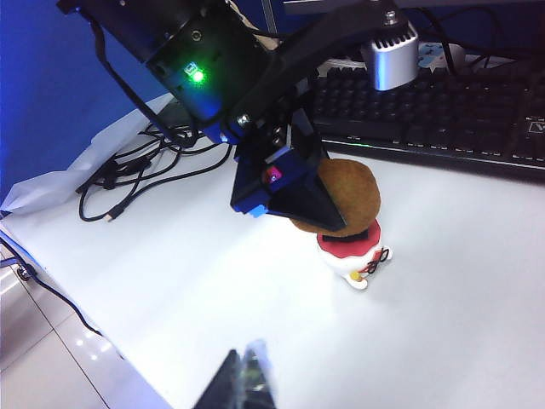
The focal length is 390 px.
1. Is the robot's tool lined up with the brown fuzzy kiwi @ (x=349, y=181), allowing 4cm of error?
no
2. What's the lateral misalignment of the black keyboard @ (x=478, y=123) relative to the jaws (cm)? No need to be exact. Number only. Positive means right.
+20
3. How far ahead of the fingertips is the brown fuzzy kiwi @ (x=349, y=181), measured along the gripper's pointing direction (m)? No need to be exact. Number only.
0.18
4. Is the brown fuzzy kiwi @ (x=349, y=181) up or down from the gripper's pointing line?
down
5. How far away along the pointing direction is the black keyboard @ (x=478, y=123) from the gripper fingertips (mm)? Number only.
309
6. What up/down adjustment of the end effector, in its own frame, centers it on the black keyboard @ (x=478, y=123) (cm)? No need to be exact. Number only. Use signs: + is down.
+5
